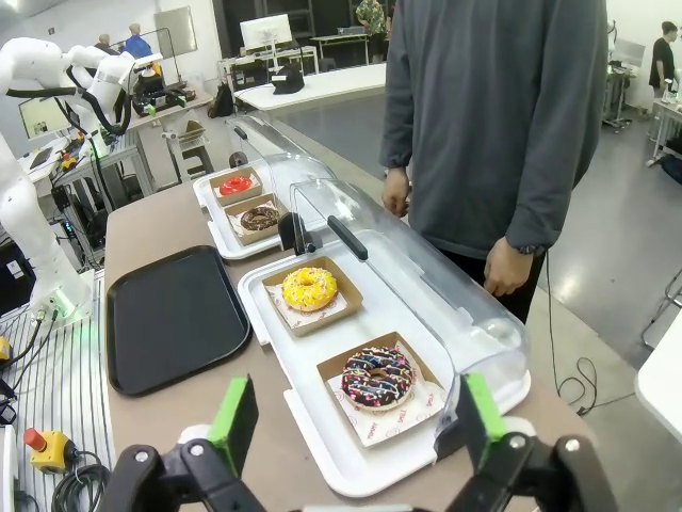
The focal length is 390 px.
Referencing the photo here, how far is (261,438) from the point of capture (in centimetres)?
46.2

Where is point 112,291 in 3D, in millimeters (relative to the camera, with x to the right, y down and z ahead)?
(-495, 60, 727)

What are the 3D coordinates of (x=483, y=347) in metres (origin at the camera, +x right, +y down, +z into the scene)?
(0.145, 0.085, 0.369)

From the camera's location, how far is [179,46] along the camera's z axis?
447.3 centimetres

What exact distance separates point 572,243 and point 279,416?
6.952ft

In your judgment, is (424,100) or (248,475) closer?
(248,475)

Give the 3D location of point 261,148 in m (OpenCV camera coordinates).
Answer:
(-0.159, -0.229, 0.730)

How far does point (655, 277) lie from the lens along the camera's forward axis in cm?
166.3

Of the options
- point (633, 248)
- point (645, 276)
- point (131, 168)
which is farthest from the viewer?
point (131, 168)

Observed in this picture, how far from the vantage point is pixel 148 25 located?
13.546 ft

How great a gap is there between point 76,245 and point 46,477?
2.093 meters

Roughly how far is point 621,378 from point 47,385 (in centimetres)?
196.1

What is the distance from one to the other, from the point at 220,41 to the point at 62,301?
512.2 cm

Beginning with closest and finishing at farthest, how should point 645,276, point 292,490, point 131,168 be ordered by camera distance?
1. point 292,490
2. point 645,276
3. point 131,168

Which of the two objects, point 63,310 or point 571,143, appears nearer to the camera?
point 571,143

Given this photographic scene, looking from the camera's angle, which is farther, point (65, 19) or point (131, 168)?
point (65, 19)

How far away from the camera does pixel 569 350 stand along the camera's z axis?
1.399 metres

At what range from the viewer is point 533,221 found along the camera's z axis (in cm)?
57.2

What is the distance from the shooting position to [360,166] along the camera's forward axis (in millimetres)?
3130

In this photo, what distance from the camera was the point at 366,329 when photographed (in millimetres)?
593

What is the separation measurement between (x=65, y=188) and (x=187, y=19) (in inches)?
147.94

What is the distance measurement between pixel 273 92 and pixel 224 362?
1851 mm

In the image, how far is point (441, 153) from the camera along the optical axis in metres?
0.691
